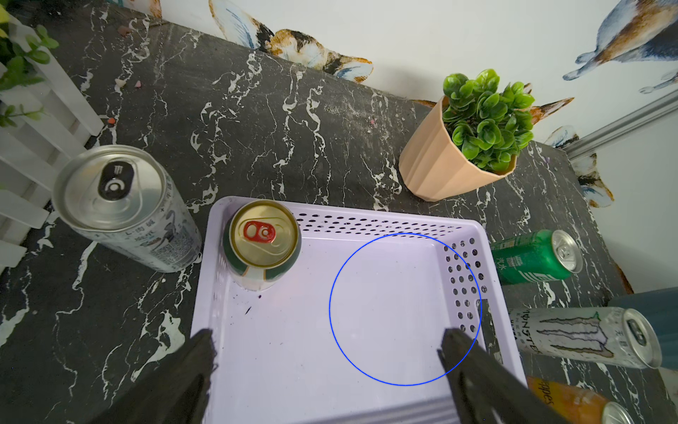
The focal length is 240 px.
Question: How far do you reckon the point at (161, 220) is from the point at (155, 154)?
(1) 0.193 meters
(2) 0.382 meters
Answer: (1)

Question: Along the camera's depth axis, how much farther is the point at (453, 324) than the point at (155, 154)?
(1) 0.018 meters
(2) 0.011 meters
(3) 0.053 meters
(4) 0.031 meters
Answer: (3)

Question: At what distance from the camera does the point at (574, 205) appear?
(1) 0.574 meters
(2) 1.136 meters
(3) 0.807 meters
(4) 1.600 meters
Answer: (1)

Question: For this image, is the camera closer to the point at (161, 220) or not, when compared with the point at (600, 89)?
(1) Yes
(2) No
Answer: (1)

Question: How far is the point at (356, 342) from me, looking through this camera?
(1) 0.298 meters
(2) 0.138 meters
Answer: (1)

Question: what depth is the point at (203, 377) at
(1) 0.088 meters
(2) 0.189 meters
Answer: (1)

